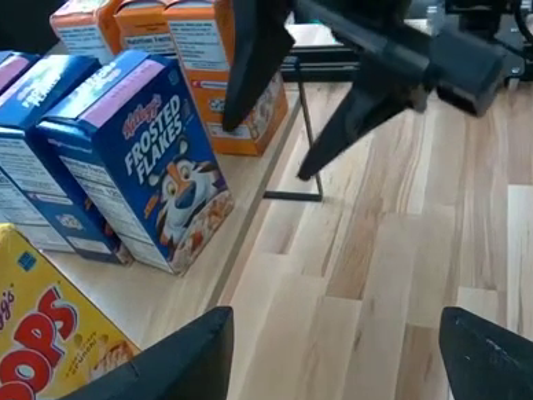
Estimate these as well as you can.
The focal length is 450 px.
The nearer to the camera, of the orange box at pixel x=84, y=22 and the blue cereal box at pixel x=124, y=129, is the blue cereal box.
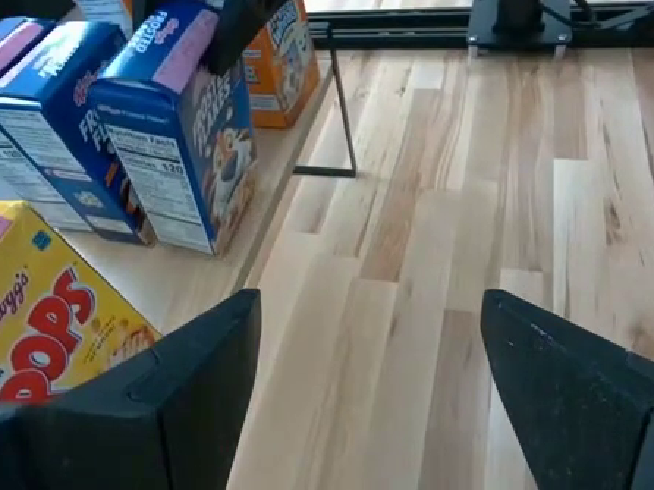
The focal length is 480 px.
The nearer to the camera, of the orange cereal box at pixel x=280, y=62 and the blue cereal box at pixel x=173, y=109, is the blue cereal box.
